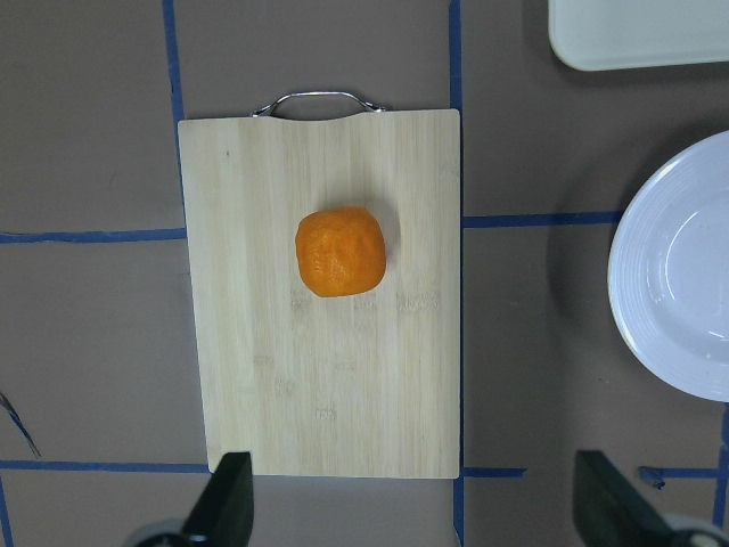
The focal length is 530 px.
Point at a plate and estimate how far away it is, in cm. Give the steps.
Pixel: (669, 253)
Opposite edges: (668, 162), (668, 382)
Span in pixels = 382 − 162 = 220 px
Physical span ≈ 18.1 cm
Distance = focal length × physical span ÷ span in pixels = 530 × 18.1 ÷ 220 = 43.6 cm
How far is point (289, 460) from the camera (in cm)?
50.5
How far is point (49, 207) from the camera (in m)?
0.492
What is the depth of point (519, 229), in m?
0.458
